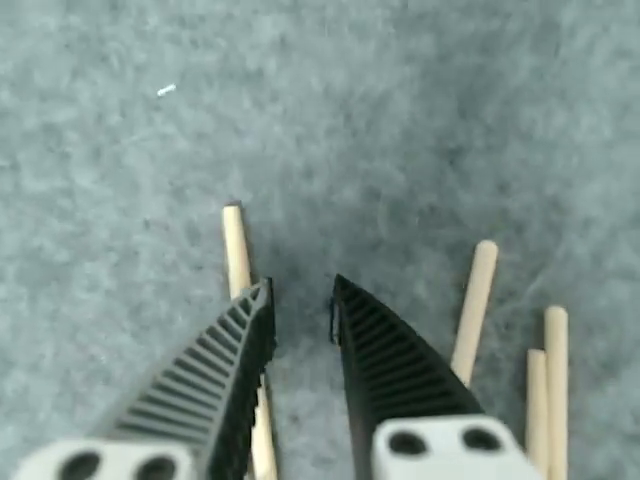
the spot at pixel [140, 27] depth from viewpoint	12.4 cm
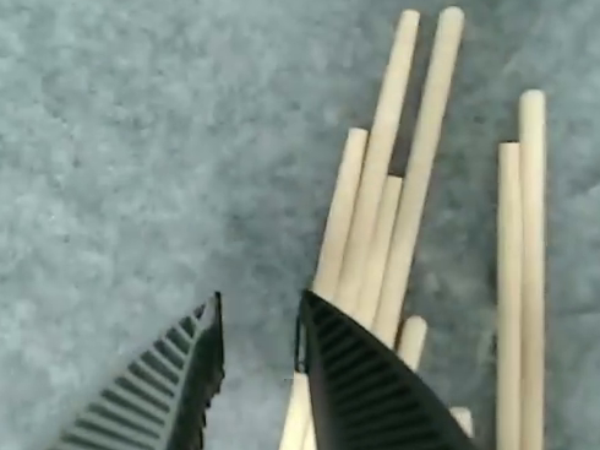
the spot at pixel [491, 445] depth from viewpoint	14.1 cm
